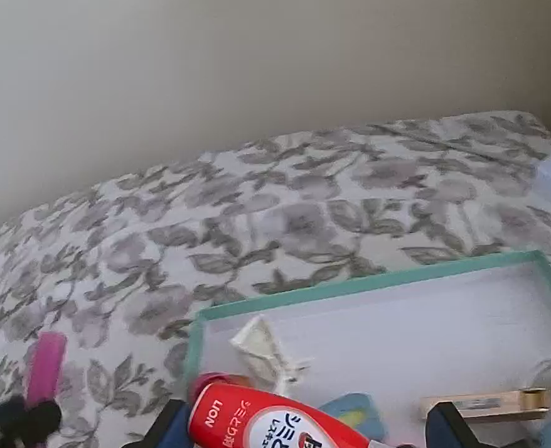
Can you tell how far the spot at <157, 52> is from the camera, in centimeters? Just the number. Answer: 50.8
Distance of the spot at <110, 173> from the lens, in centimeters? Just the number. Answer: 63.1
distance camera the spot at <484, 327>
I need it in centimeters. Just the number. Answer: 25.2
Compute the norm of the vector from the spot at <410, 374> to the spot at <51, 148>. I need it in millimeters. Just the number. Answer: 666
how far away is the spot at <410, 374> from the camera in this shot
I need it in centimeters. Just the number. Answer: 24.3
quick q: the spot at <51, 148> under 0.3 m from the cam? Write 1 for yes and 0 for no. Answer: 0
